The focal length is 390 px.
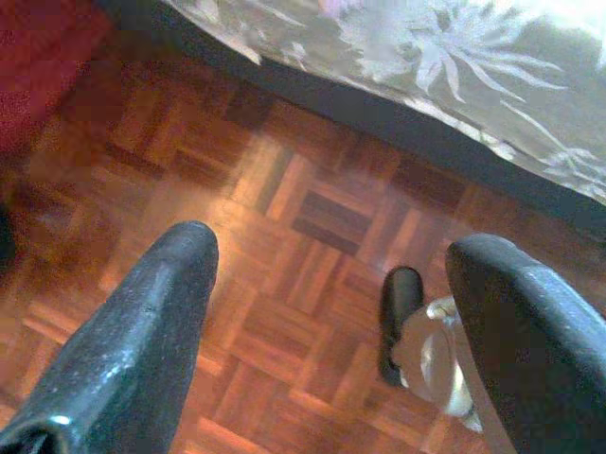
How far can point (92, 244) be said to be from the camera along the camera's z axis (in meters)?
0.70

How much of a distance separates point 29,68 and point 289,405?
719 millimetres

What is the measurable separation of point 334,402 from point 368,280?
22.3 centimetres

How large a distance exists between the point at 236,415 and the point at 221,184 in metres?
0.41

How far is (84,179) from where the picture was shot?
709 mm

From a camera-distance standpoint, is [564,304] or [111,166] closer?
[564,304]

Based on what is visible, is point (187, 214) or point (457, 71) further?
point (187, 214)

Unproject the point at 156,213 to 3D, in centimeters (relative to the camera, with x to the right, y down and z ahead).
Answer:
(-26.6, -2.4, 69.8)

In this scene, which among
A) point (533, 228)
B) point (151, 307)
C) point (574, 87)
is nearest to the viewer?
point (151, 307)

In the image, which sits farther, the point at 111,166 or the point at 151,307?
the point at 111,166

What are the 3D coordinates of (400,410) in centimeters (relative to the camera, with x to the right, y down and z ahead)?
(17.3, 32.5, 66.3)

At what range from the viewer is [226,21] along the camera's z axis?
426 millimetres

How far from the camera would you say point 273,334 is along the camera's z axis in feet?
2.22

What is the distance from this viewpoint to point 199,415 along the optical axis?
678 mm

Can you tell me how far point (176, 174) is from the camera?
2.294 ft

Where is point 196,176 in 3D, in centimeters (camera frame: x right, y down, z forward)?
(-19.3, -9.1, 69.7)

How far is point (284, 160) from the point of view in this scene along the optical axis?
68.9cm

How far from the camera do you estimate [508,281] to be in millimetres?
73

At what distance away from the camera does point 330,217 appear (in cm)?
68.1

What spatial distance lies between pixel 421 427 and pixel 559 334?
0.71 meters

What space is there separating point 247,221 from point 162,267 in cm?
62.1

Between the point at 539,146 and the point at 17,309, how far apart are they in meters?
0.87

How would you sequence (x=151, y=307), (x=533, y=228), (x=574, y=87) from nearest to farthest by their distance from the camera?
(x=151, y=307) < (x=574, y=87) < (x=533, y=228)
